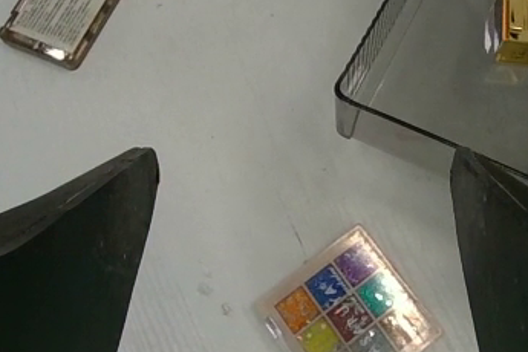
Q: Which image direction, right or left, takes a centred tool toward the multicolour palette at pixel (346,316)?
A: right
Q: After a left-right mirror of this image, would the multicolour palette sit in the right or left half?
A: left
